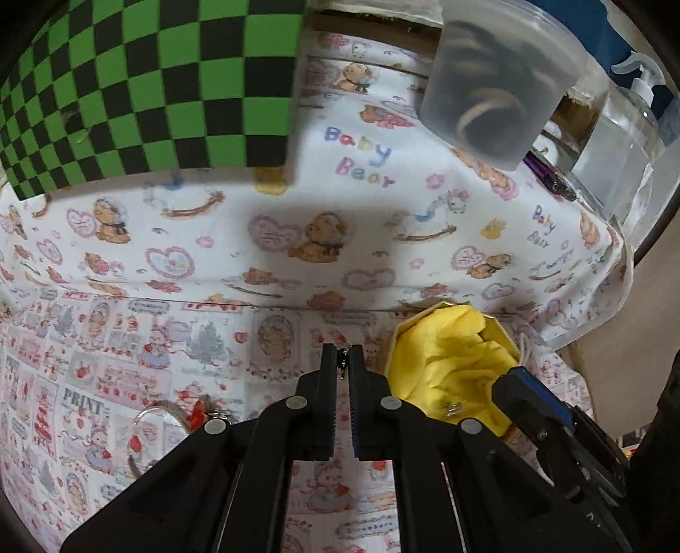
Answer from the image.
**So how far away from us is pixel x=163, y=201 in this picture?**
That's 107 mm.

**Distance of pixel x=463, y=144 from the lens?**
121 mm, roughly.

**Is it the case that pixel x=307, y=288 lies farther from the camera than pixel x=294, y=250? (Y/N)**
Y

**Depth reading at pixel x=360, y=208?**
Roughly 127 mm.

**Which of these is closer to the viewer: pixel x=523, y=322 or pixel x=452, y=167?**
Pixel x=452, y=167, by the look of it.

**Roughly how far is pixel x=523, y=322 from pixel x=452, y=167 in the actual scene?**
I'd say 238 mm.

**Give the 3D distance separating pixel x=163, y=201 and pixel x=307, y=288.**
roughly 110 mm

